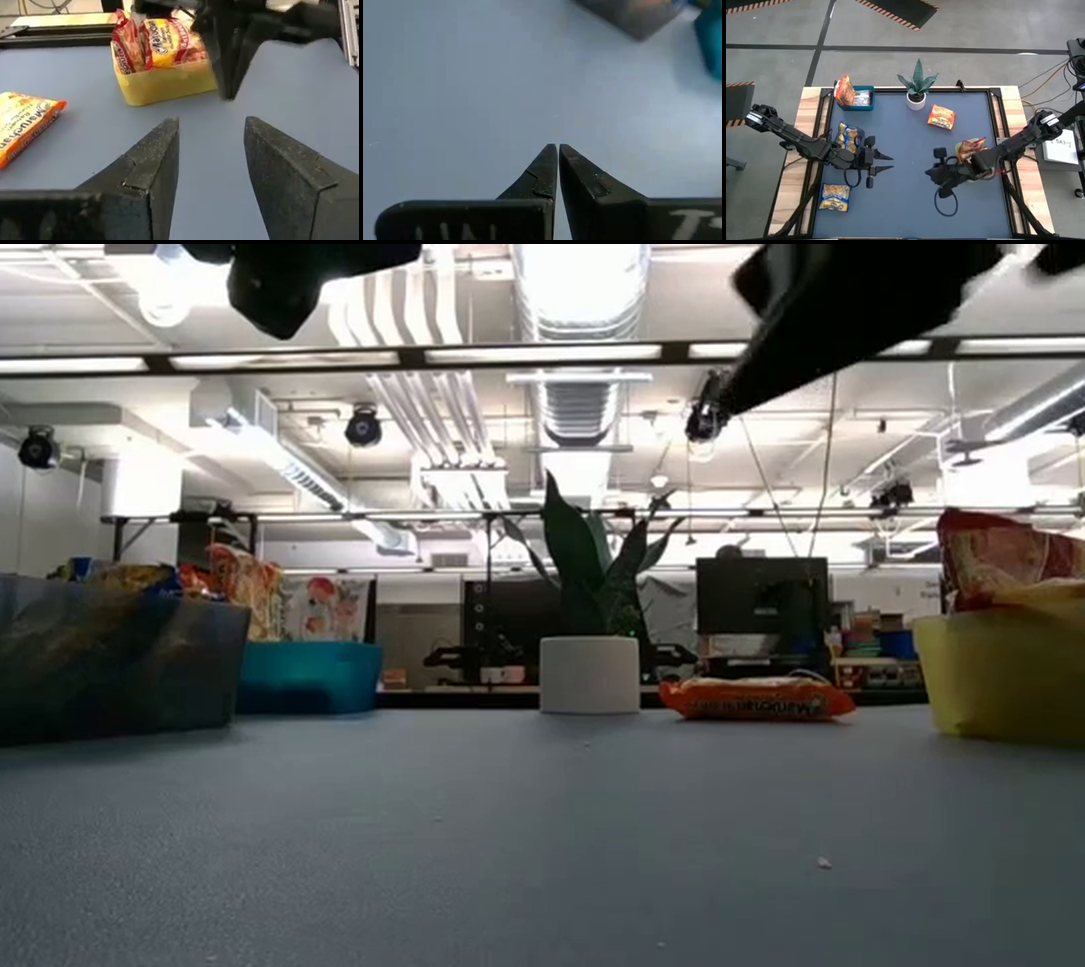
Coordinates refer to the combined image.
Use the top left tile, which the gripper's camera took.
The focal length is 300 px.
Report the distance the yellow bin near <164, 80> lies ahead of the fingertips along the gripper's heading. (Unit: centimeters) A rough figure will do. 33 cm
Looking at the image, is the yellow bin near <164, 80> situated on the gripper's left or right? left
